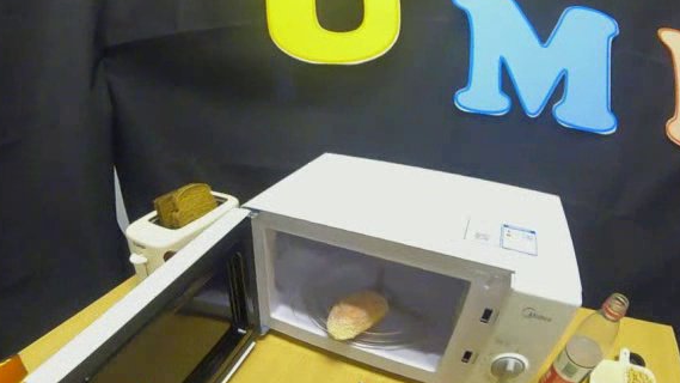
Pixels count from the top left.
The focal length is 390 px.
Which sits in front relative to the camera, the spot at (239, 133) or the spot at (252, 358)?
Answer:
spot at (252, 358)
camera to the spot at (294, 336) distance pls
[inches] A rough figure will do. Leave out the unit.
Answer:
20
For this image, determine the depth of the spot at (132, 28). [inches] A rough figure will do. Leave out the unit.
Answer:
31
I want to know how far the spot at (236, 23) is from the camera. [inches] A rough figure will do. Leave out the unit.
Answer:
30
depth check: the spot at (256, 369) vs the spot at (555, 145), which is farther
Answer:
spot at (555, 145)
